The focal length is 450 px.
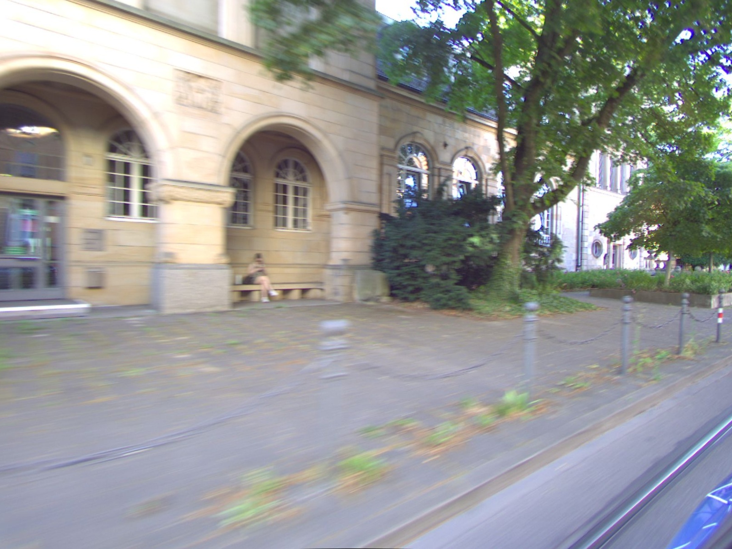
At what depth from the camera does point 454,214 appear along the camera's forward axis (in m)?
13.4

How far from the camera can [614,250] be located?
31877 millimetres

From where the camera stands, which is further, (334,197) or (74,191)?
(334,197)

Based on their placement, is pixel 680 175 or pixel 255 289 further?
pixel 680 175

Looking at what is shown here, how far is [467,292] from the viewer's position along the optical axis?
1363 cm

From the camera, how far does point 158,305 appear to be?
984 cm

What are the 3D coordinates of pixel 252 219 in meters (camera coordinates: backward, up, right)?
(-13.54, 1.60, -3.41)

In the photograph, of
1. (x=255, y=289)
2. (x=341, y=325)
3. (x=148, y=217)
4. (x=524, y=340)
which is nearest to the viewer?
(x=524, y=340)

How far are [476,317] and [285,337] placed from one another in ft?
16.6

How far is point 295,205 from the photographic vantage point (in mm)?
14543

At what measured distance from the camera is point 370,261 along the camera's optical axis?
13505 millimetres

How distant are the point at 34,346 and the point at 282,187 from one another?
34.8ft

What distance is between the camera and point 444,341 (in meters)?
7.69

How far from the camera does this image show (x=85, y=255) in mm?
10560

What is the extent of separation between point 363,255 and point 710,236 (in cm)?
1450

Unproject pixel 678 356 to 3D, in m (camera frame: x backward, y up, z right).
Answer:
(-7.18, -1.22, 4.86)

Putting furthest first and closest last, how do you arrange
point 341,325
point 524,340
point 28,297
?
point 28,297 > point 341,325 > point 524,340

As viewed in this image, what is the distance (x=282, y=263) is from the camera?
14.0m

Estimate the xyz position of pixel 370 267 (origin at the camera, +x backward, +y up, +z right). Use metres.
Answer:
(-13.42, 0.19, 0.13)

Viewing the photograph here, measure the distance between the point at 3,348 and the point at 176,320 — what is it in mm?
2888

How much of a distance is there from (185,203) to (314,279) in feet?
18.2

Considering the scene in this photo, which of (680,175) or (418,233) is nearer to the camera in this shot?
(418,233)

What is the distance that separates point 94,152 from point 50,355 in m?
6.52
